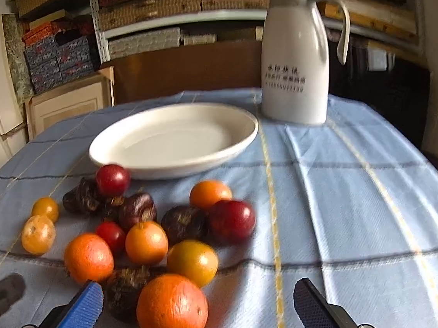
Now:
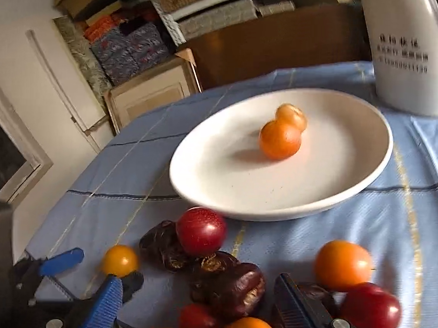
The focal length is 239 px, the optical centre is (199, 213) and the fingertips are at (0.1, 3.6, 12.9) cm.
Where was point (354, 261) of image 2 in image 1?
[218, 190]
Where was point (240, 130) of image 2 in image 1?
[146, 128]
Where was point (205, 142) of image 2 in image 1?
[118, 132]
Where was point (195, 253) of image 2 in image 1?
[107, 194]
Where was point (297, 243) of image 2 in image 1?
[181, 191]
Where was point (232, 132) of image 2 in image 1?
[140, 129]
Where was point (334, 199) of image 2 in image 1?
[208, 158]
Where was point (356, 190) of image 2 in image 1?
[224, 155]
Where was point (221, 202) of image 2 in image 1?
[127, 164]
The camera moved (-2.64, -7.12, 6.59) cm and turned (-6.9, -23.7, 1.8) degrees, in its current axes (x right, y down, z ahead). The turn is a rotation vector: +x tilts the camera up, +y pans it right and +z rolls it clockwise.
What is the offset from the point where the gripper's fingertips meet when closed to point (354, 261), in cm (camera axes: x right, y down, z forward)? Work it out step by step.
In image 1: (218, 190)
Lens distortion: too large to triangulate
Estimated depth ≈ 11.9 cm
Right of the camera ≈ 9.3 cm
Down from the camera ≈ 2.8 cm
Offset = (right, down, depth) − fingertips = (9.3, 2.8, 11.9) − (0.1, 3.6, 12.9) = (9.2, -0.8, -1.0) cm
Between the fingers? no
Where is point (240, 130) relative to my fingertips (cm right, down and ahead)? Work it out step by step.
In image 1: (146, 128)
Lens distortion: too large to triangulate
Estimated depth ≈ 32.1 cm
Right of the camera ≈ 5.9 cm
Down from the camera ≈ -11.9 cm
Offset = (right, down, depth) − fingertips = (5.9, -11.9, 32.1) − (0.1, 3.6, 12.9) = (5.8, -15.5, 19.2) cm
Between the fingers? no
